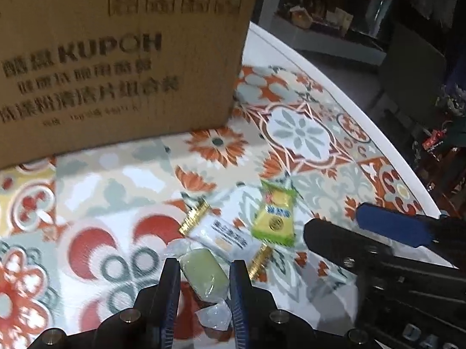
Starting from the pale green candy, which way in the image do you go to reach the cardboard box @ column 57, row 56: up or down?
Up
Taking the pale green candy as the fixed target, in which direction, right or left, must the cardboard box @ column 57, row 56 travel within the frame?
Right
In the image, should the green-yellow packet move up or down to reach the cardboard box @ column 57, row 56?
Up
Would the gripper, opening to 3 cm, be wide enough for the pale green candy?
Yes
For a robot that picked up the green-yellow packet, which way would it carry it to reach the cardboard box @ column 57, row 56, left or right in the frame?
Left
